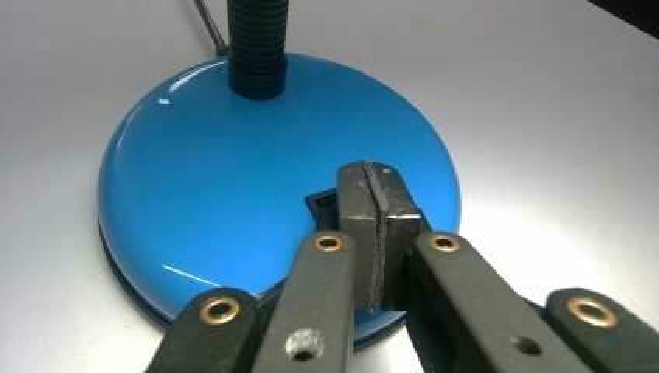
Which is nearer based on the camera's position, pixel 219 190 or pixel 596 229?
pixel 219 190

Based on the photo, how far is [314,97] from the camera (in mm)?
148

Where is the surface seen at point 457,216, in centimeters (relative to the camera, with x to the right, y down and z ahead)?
(4.8, 1.1, 12.6)

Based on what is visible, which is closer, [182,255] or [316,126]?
[182,255]

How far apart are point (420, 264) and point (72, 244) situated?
4.72 inches

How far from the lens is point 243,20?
0.397ft

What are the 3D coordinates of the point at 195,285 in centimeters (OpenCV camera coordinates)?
(-3.8, 2.8, 9.5)

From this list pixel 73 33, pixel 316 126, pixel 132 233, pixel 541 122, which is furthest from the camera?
pixel 541 122

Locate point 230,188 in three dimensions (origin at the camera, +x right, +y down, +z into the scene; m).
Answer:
(-0.033, 0.001, 0.113)

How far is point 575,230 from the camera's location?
162 mm

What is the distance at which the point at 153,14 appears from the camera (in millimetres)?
211

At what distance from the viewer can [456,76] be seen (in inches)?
8.93

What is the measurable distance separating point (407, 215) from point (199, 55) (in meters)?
0.17

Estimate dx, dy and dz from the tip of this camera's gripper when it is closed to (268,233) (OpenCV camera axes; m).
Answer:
(-0.029, 0.013, -0.006)

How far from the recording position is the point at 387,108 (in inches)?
5.98

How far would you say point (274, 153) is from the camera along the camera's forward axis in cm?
12.5

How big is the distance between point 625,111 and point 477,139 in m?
0.14

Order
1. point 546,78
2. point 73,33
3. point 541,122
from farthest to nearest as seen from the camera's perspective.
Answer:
point 546,78 > point 541,122 > point 73,33

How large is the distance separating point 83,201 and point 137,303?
0.05 meters

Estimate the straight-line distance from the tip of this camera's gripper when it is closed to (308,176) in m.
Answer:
0.02

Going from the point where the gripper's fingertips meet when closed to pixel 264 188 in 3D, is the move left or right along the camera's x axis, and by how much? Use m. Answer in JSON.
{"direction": "left", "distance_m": 0.032}

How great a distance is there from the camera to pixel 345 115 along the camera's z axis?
144 mm

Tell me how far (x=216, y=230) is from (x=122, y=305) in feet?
0.14

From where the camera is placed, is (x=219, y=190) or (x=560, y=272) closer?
(x=219, y=190)

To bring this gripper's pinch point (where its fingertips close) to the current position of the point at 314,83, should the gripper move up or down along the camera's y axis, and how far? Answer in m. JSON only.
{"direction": "up", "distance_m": 0.049}

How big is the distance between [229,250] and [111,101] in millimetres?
114

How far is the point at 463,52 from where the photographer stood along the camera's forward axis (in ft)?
0.82
